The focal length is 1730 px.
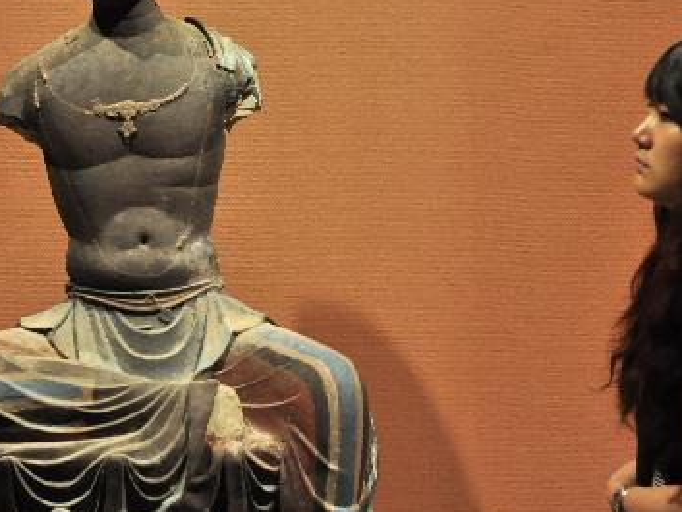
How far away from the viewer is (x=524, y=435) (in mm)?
4243

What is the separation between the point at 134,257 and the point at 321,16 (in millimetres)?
1052

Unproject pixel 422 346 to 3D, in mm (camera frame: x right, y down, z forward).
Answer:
(199, 222, 4249)

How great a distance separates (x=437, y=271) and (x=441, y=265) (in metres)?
0.02

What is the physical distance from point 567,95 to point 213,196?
1102 millimetres

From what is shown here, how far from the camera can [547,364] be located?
4.24 meters

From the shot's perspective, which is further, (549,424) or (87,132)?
(549,424)

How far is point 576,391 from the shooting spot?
14.0ft

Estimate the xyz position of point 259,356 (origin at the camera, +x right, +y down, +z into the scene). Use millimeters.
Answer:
(-158, 195, 3367)

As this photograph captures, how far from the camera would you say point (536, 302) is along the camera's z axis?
4.24 m

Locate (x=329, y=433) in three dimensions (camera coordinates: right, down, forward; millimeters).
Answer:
(-22, 332, 3243)

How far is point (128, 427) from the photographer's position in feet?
10.6

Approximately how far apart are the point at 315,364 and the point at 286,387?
71mm

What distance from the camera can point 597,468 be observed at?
4262 millimetres

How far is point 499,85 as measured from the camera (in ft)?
13.8

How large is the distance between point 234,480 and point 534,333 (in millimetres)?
1235

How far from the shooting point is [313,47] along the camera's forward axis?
13.9ft

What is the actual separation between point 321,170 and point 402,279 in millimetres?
332

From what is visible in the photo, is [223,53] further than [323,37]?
No

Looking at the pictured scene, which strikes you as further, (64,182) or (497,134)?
(497,134)

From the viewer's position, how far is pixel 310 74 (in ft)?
13.9
